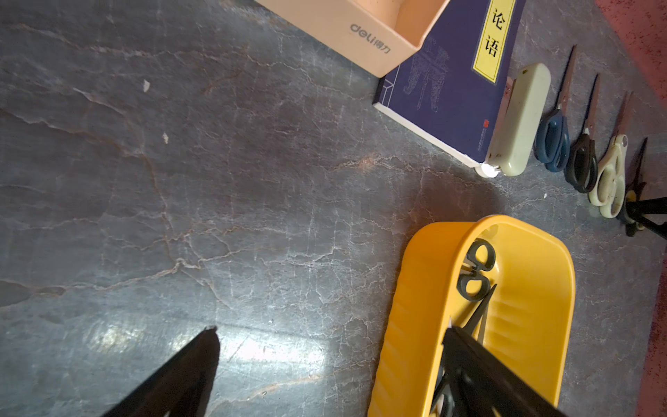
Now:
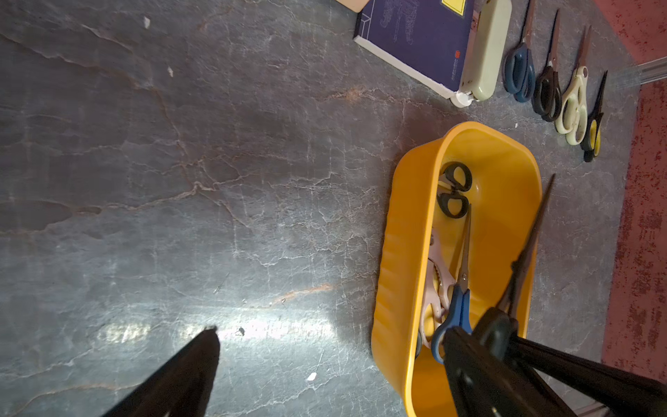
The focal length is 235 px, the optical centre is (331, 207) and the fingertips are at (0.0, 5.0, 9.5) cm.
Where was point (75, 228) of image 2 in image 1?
[32, 311]
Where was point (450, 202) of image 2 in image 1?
[469, 284]
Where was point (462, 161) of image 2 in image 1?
[486, 238]
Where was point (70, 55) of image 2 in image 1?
[54, 121]
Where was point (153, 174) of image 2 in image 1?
[130, 250]
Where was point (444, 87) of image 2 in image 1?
[468, 158]
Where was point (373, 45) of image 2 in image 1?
[393, 112]
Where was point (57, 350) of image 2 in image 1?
out of view
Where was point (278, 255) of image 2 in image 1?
[264, 341]
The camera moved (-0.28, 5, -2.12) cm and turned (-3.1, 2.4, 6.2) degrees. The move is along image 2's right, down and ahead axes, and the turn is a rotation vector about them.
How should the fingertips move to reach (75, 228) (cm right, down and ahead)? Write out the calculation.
Match in image 1: (32, 311)
Lens distortion: small
Corrected for the turn = (32, 311) rotated by (3.1, -2.4, -6.2) degrees = (26, 334)
Parallax in y = 334 − 228 = 106 px
Pixels from centre = 334 − 207 = 127 px
Depth = (focal length × move down − pixels from centre × move ahead) / parallax = (235 × 5 − 127 × (-2.12)) / 106 = (1175 − (-269.24)) / 106 = 1444.24 / 106 = 13.6 cm
Right of the camera = (x − centre x) × depth / focal length = (75 − 331) × 13.6 / 235 = -14.8 cm
Down from the camera = (y − centre y) × depth / focal length = (228 − 207) × 13.6 / 235 = 1.2 cm
Offset = (right, down, depth) − fingertips = (-14.8, 1.2, 13.6) − (0.0, 5.0, 9.5) = (-14.8, -3.8, 4.1) cm
Between the fingers? no
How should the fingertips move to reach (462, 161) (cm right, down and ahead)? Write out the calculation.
Match in image 1: (486, 238)
Lens distortion: small, but non-square pixels can throw off triangulation
Depth ≈ 27.5 cm
Right of the camera ≈ 15.5 cm
Down from the camera ≈ -5.0 cm
Offset = (right, down, depth) − fingertips = (15.5, -5.0, 27.5) − (0.0, 5.0, 9.5) = (15.5, -10.0, 18.0) cm
Between the fingers? no
